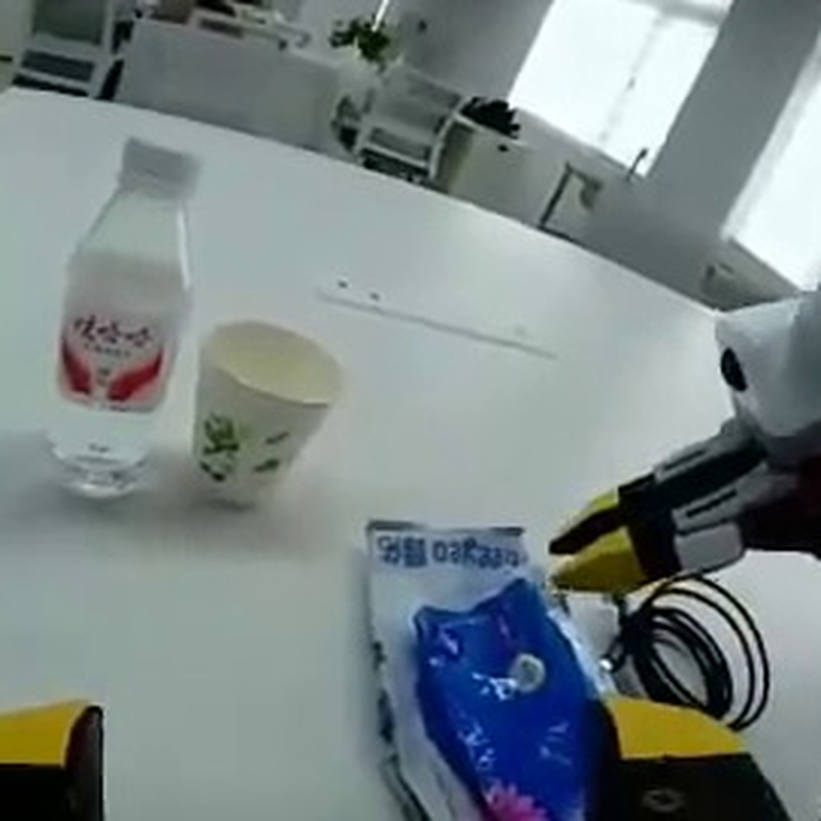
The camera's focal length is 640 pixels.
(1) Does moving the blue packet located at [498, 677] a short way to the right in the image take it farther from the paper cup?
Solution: Yes
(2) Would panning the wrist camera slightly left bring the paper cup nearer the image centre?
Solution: Yes
